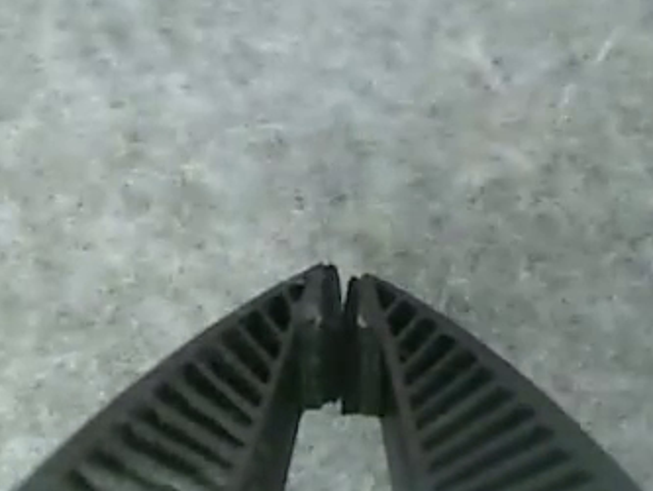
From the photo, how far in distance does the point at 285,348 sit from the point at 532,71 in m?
0.09

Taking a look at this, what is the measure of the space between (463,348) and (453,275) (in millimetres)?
61

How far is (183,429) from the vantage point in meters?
0.10

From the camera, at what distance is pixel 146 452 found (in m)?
0.10

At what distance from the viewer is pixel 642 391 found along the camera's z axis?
0.17 m

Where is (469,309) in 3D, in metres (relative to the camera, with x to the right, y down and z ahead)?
(0.028, 0.013, 0.175)

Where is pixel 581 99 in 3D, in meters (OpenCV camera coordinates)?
(0.051, -0.029, 0.172)

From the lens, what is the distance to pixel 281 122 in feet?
0.59

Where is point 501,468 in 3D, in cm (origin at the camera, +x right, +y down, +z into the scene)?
(1.9, 2.4, 9.6)

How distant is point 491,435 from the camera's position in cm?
10.1

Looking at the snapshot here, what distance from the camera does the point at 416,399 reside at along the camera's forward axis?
109 mm

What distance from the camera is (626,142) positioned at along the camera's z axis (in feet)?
0.56

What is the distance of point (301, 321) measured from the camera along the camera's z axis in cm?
12.3

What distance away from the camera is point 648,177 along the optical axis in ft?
0.56
